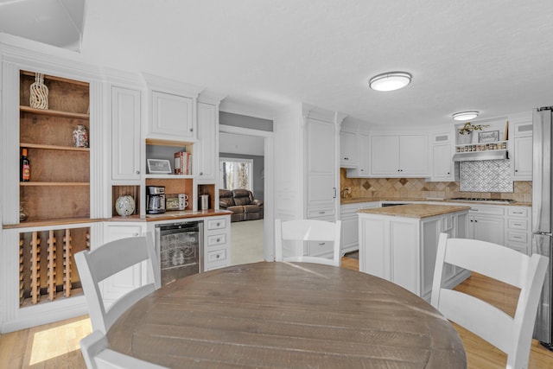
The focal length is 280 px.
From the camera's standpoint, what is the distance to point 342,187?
574 cm

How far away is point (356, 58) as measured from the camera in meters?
2.54

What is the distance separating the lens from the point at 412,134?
5.60 meters

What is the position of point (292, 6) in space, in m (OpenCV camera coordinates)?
(0.10, -1.13, 1.79)

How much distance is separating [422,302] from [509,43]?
241 centimetres

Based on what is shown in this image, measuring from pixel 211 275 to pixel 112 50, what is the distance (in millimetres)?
2155

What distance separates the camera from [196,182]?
338 cm

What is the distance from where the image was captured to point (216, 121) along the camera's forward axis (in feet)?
11.5

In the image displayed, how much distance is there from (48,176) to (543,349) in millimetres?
4419

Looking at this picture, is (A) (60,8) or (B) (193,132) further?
(B) (193,132)

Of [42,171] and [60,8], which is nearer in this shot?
[60,8]

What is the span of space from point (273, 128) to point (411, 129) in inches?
118

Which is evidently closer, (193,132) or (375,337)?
(375,337)

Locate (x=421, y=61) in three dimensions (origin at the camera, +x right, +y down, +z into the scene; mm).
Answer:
(1338, -1134, 2602)

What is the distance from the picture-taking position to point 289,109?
4129 millimetres

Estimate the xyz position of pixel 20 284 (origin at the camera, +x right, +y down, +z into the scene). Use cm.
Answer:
(-220, 86, 241)

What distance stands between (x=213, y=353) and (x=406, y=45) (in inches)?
99.4

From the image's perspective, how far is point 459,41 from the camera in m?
2.23

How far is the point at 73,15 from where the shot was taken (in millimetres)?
1895

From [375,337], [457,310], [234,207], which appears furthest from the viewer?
[234,207]

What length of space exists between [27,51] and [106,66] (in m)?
0.57

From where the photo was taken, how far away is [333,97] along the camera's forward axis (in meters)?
3.69

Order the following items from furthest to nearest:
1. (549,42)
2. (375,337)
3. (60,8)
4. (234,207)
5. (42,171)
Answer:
1. (234,207)
2. (42,171)
3. (549,42)
4. (60,8)
5. (375,337)
